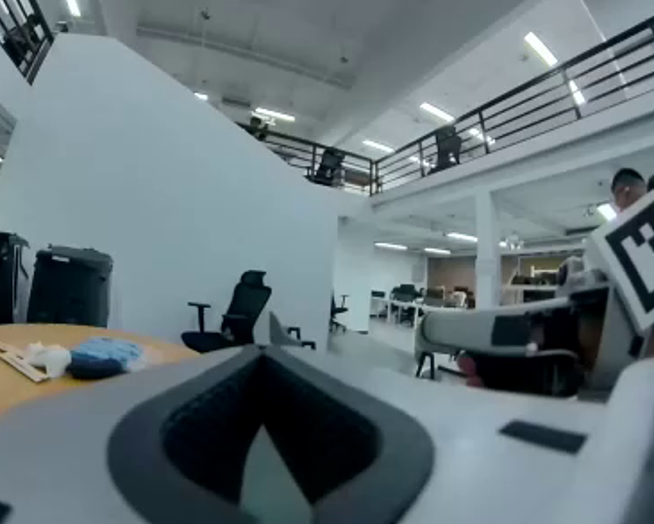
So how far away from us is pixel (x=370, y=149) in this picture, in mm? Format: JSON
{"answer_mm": 8106}
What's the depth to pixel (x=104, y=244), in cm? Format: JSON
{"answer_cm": 194.7}
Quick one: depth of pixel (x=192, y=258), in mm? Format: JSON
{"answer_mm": 2409}
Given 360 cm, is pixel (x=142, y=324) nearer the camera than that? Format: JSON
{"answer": true}
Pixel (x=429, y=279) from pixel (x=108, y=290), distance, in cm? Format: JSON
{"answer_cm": 819.0}
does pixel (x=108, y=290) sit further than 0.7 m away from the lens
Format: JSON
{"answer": true}
